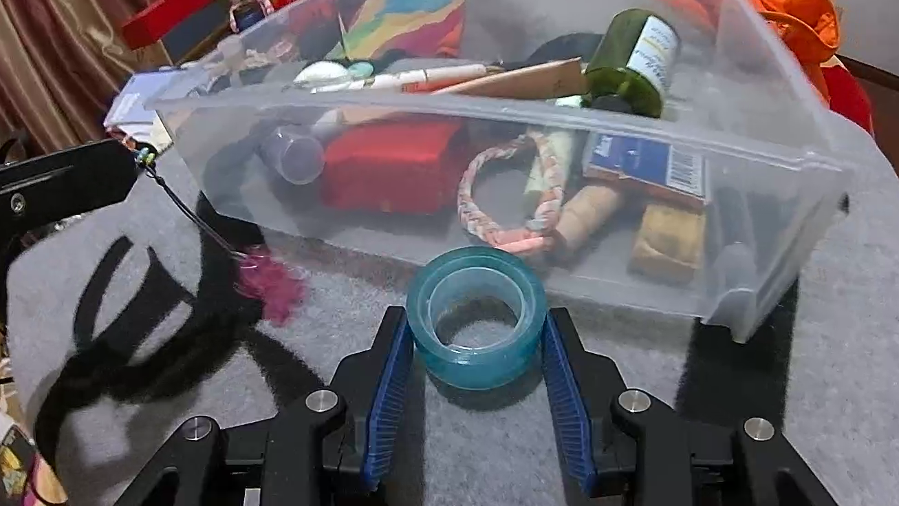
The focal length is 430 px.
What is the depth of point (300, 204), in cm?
15.6
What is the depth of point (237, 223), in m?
0.189
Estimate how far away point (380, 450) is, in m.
0.072
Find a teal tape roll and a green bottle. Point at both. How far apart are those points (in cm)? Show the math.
Teal tape roll: pixel (471, 273), depth ≈ 12.5 cm
Green bottle: pixel (627, 77), depth ≈ 17.0 cm
Difference in the image plane ≈ 10.3 cm
Depth difference = 17.0 - 12.5 = 4.5 cm
Distance = √(difference in the image plane² + depth difference²) = √(10.3² + 4.5²) = 11.2 cm
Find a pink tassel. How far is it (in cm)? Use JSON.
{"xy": [268, 282], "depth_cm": 15.9}
